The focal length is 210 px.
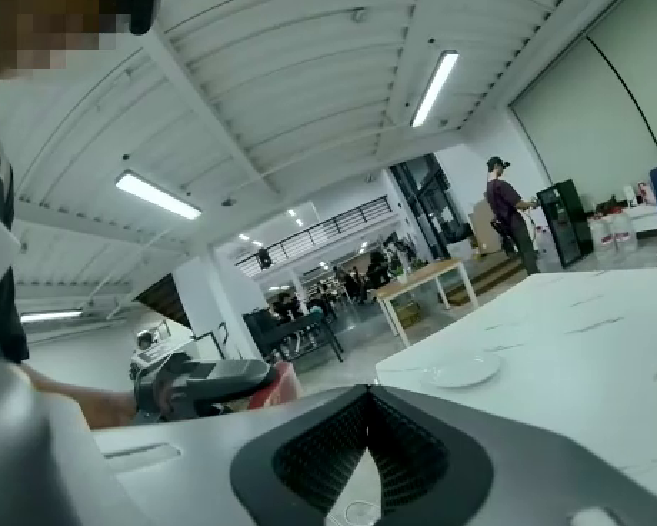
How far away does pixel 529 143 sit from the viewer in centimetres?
244.6

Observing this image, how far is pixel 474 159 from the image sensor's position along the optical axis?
376.2cm

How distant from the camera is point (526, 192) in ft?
9.163

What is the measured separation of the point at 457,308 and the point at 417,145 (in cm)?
322.3

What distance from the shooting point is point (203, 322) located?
4.037 metres

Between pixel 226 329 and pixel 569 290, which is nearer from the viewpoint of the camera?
pixel 569 290

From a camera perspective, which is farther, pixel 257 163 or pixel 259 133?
pixel 257 163

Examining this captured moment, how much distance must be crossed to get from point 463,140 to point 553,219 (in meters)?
2.738

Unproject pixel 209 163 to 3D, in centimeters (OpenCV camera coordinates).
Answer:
(-146.5, -119.6, 245.7)

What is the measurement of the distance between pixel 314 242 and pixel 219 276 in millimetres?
2158

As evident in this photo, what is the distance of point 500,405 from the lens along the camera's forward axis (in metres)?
0.229

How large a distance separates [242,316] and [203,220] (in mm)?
1814

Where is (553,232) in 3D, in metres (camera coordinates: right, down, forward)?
(3.091, -0.532, 2.028)

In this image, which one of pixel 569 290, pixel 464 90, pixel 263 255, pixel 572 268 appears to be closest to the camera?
pixel 569 290

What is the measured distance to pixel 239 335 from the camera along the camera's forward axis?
366.7 cm

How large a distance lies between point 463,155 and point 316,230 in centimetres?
381.5

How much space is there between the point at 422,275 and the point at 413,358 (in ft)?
6.552

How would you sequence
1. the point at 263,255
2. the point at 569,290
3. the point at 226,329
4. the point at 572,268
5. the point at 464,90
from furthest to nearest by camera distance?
the point at 263,255, the point at 226,329, the point at 464,90, the point at 572,268, the point at 569,290

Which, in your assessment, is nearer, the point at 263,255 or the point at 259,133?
the point at 259,133

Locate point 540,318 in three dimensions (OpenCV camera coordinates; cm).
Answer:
(52.0, 12.9, 36.5)

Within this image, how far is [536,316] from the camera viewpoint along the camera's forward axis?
1.250 feet

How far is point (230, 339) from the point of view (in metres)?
3.958

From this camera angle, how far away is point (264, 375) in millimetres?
170
